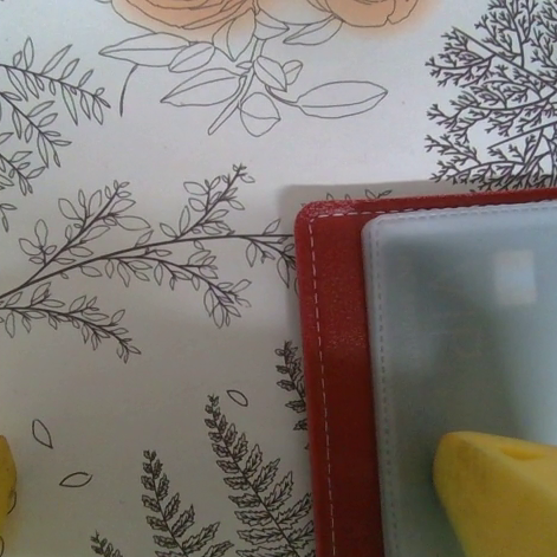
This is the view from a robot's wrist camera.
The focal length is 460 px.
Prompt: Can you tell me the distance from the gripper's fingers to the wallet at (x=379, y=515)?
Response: 1.2 in.

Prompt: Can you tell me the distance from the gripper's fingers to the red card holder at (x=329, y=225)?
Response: 2.0 in.

